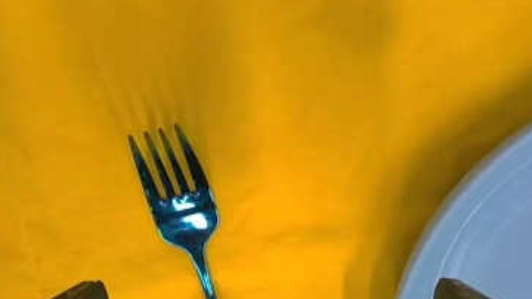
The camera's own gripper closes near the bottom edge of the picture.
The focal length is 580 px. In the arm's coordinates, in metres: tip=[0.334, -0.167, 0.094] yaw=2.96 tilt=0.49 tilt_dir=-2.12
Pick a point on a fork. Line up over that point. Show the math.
Fork: at (186, 212)
Where the gripper would land: (233, 191)
Error right in the image: about -0.018 m
Error up in the image: about -0.006 m
Image right, in the arm's axes = (cos(yaw), sin(yaw)) = (cos(2.96), sin(2.96)) = (-0.984, 0.181)
Image up, in the arm's axes = (-sin(yaw), cos(yaw)) = (-0.181, -0.984)
Move = error right * image right + error up * image up = -0.018 * (-0.984, 0.181) + (-0.006) * (-0.181, -0.984) = (0.019, 0.003) m
New position = tip + move = (0.334, -0.167) + (0.019, 0.003) = (0.353, -0.164) m
Distance to move = sqrt(0.019^2 + 0.003^2) = 0.019 m
Already lined up (within 0.02 m)? 0.019 < 0.02, so yes
